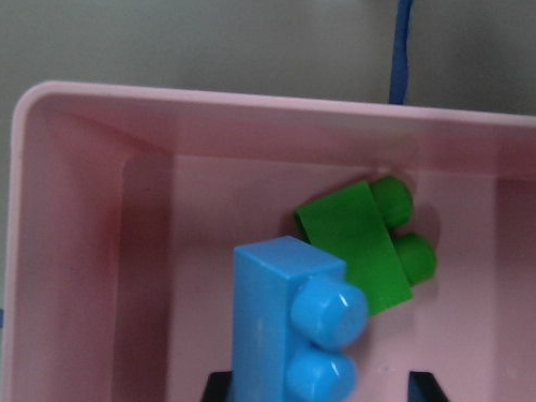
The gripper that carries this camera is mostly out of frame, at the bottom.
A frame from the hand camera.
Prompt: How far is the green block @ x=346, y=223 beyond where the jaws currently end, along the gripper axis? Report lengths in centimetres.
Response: Still 10.9 cm.

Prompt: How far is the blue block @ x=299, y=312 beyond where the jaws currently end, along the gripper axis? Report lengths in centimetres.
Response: Still 3.0 cm.

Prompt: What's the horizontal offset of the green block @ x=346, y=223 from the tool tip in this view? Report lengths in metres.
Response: 0.018 m right.

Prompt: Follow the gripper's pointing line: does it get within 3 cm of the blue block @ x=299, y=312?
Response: yep

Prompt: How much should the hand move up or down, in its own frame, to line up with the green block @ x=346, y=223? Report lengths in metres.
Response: You'd move 0.042 m up.

